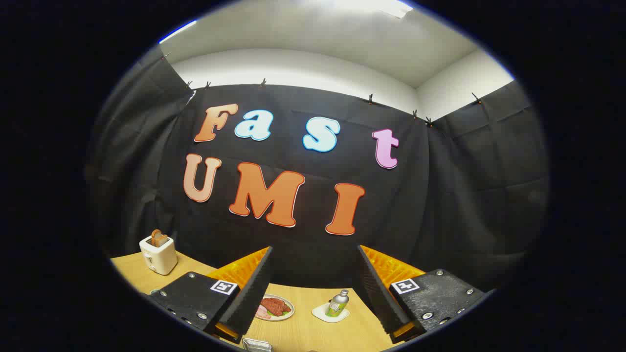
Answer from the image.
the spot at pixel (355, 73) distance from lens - 122.0cm
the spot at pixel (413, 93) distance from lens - 134.7cm
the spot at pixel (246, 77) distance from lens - 96.3cm
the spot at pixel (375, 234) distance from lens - 81.0cm
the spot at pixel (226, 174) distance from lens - 75.3cm
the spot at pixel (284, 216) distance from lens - 76.0cm
